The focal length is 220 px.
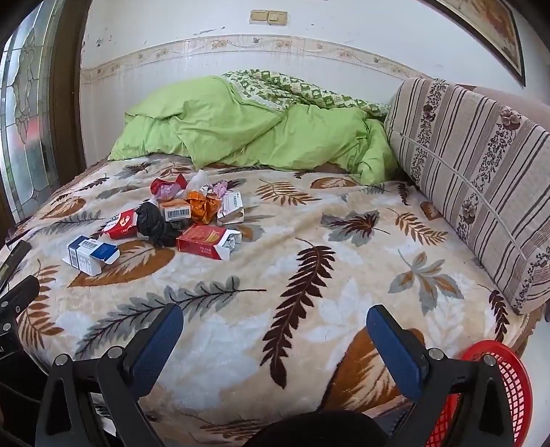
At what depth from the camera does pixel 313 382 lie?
0.570 ft

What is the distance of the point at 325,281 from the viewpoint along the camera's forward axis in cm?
28.3

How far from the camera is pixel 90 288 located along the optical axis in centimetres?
21.9

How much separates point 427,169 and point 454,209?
0.157m

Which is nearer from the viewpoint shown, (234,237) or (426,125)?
(234,237)

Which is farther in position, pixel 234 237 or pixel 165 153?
pixel 165 153

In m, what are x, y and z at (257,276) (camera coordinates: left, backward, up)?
(0.023, -0.284, -0.069)

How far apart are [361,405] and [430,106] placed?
717 millimetres

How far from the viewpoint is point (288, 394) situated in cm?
16.5

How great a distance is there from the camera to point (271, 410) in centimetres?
15.5

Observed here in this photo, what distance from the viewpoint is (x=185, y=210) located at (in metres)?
0.347

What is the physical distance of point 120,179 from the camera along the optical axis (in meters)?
0.577

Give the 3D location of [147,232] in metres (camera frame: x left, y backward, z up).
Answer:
(0.195, -0.300, -0.011)

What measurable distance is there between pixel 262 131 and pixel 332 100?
13.42 inches

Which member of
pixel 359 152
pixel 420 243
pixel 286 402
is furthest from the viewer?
pixel 359 152

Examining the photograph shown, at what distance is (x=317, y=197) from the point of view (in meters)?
0.535

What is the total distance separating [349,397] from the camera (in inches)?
6.45

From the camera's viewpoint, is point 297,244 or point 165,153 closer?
point 297,244

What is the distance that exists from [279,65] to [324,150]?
21.33 inches

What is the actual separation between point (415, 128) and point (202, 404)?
31.47 inches

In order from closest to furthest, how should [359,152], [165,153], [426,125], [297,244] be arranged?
[297,244]
[426,125]
[165,153]
[359,152]

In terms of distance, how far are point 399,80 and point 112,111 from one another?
1553 mm

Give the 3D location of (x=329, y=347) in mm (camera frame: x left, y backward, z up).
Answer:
(-58, -202, -128)
